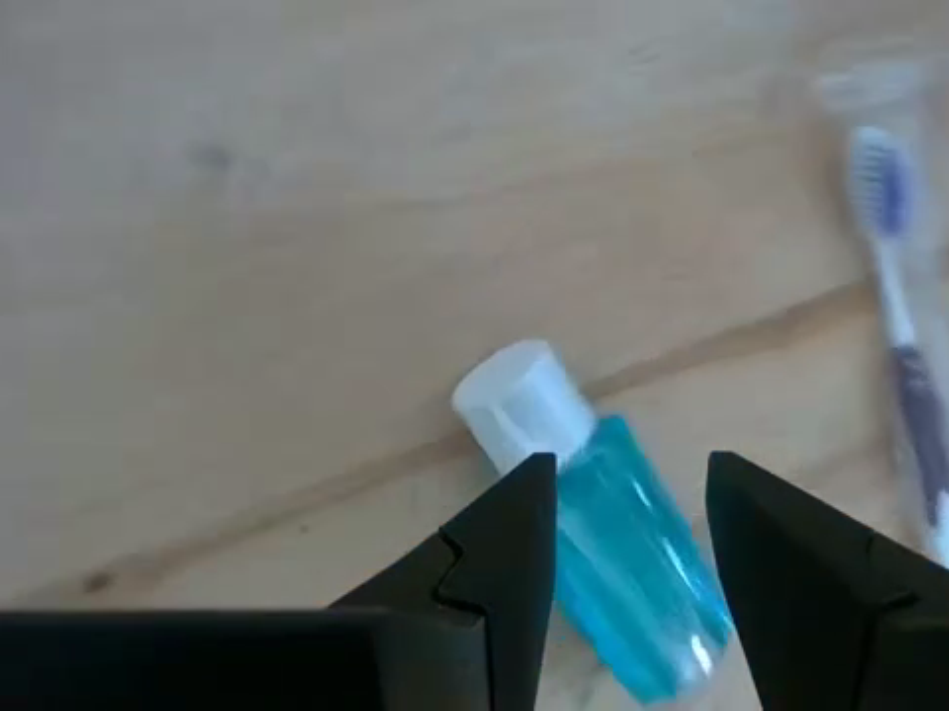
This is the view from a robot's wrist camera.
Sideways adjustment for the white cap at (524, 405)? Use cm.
1.9 centimeters to the left
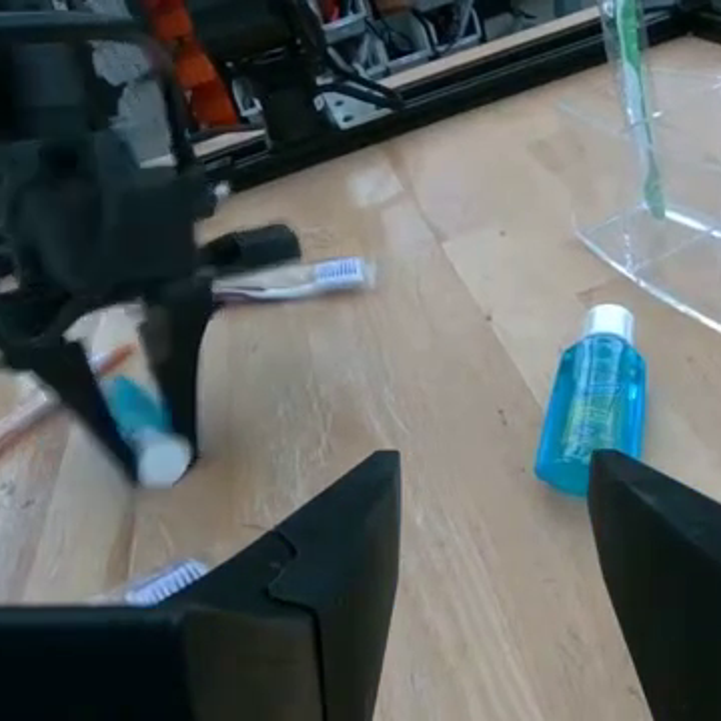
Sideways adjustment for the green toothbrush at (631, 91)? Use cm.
9.2 centimeters to the right
